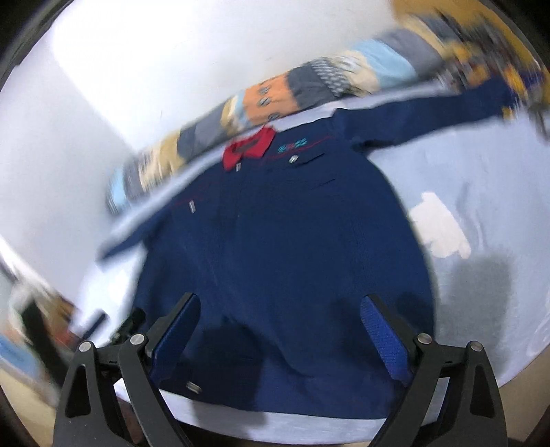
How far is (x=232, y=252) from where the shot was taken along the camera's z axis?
1.045ft

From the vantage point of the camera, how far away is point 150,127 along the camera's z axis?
1058 mm

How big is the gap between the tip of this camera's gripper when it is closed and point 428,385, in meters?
0.100

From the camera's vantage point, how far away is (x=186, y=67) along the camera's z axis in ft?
2.661

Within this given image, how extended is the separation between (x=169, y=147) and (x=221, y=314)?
74.8 centimetres

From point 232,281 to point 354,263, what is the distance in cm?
16.3

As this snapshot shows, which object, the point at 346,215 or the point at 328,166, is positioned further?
the point at 328,166

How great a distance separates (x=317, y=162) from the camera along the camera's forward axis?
35.7cm

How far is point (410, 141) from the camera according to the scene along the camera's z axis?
31.9cm

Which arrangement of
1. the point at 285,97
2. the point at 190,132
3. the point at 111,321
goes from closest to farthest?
1. the point at 111,321
2. the point at 285,97
3. the point at 190,132

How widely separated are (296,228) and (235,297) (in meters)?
0.125

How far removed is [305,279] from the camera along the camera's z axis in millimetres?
241

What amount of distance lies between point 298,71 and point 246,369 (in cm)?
77.1

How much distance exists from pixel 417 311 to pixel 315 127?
46.4 centimetres

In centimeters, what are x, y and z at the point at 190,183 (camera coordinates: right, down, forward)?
(-27.3, -16.4, 60.6)

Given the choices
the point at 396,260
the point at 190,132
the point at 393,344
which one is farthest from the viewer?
the point at 190,132

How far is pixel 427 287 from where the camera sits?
0.166 m

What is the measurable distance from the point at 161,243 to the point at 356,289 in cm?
44.2

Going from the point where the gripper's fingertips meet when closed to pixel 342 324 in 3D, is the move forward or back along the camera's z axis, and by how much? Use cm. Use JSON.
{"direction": "forward", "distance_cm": 6.9}

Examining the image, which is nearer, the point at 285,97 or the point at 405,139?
the point at 405,139

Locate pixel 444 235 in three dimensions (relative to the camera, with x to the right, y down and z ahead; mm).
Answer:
(209, -1, 208)

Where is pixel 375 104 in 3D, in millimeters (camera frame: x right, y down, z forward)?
(265, -360, 454)

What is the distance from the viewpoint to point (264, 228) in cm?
32.1

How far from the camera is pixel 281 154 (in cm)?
44.8

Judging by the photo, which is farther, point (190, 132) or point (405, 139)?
point (190, 132)

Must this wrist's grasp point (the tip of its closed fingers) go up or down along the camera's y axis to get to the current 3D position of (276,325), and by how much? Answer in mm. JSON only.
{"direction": "down", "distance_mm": 64}

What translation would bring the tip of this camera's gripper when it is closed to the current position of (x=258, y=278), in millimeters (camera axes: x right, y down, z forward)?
(-27, 18, 140)
